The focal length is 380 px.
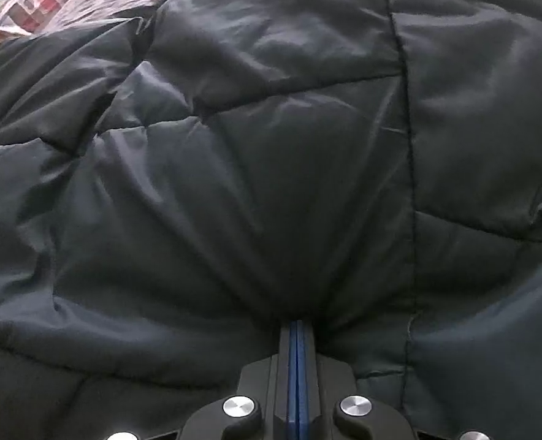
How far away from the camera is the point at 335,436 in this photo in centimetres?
7.1

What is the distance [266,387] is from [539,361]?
83 millimetres

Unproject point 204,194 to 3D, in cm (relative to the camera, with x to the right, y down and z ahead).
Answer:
(-2.2, -0.9, 12.5)

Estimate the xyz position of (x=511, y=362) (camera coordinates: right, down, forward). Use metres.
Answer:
(0.073, 0.043, 0.093)

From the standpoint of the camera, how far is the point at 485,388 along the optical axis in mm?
94

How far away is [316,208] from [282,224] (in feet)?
0.04

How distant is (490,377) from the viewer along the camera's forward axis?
9.4 cm

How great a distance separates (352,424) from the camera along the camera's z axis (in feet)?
0.23

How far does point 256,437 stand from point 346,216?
7.6cm

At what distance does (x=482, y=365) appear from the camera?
0.10 metres

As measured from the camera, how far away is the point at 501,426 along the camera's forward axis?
0.09 m

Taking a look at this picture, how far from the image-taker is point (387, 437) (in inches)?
2.51

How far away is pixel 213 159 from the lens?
127 mm

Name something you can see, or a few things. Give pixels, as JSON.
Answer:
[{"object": "jacket", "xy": [299, 135]}]

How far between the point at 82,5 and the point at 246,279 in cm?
66.7
